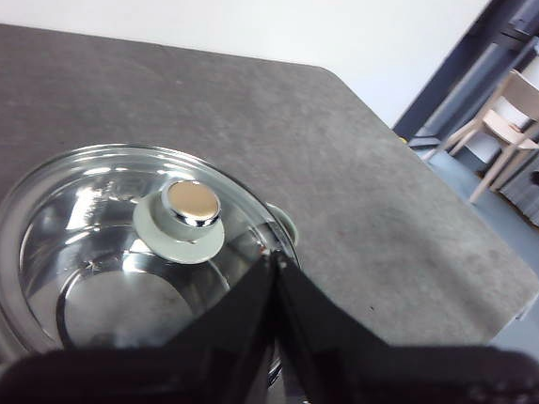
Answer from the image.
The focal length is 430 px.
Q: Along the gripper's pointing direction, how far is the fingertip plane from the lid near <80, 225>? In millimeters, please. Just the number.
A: 227
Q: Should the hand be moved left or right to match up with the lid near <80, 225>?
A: left
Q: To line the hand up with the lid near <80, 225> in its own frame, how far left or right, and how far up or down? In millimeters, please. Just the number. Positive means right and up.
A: -172, -101
